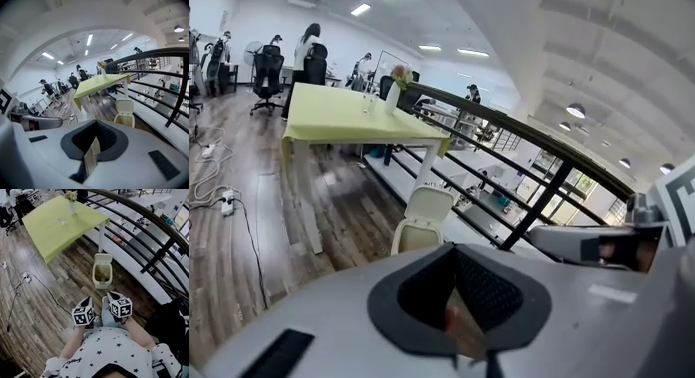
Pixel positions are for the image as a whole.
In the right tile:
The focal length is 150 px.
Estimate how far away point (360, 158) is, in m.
1.69
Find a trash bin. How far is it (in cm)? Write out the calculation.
Location: (420, 219)
Edge pixels: (403, 218), (441, 228)
Size in pixels = sqrt((441 - 403)^2 + (228 - 218)^2) = 39 px
Physical size: about 19.3 cm
Depth = focal length * physical size / size in pixels = 150 * 19.3 / 39 = 74.2 cm
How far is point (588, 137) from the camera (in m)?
4.84
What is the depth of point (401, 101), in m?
1.37
